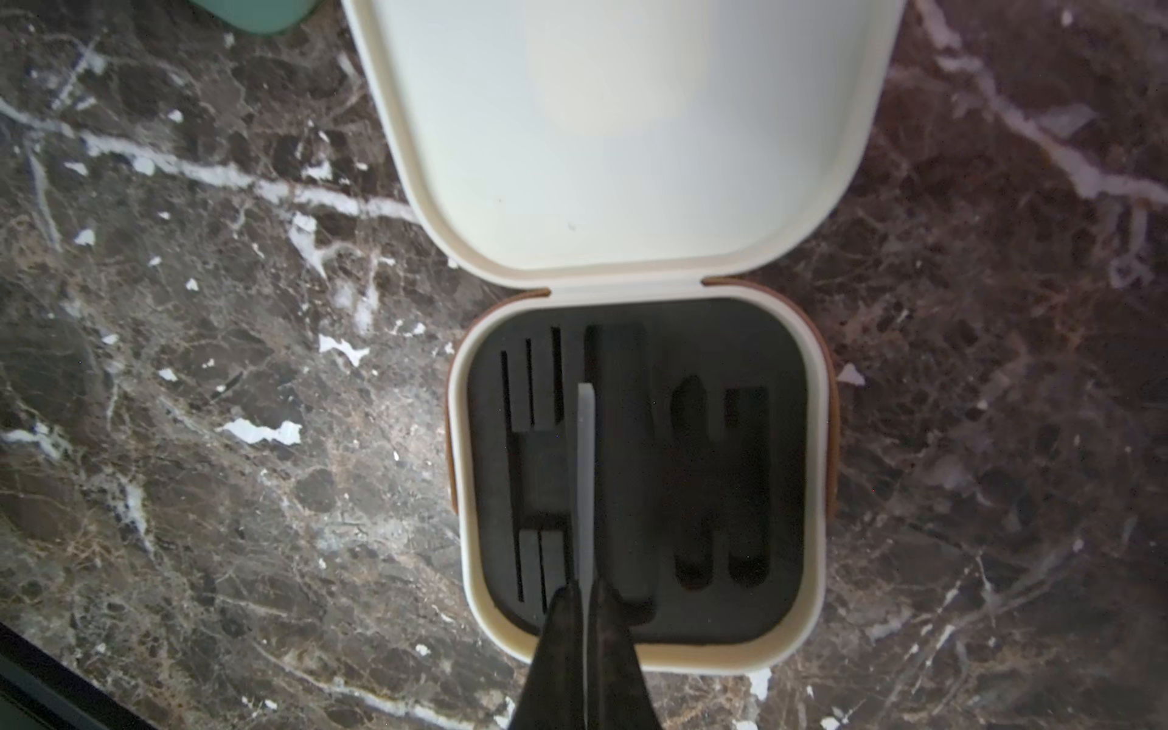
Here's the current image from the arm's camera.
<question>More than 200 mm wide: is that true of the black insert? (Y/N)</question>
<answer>N</answer>
